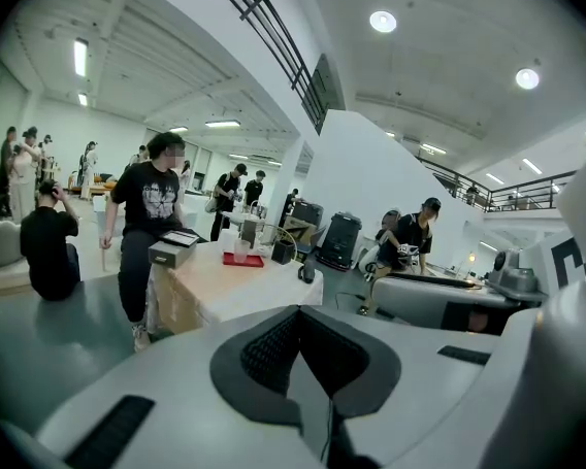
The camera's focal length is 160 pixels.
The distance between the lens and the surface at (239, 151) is 5064 mm.
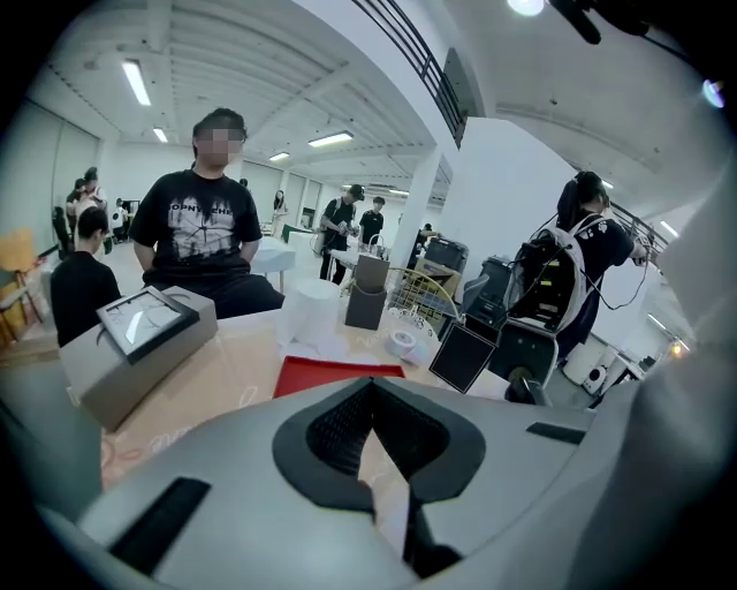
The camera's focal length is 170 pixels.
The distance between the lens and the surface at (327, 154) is 3612 mm.
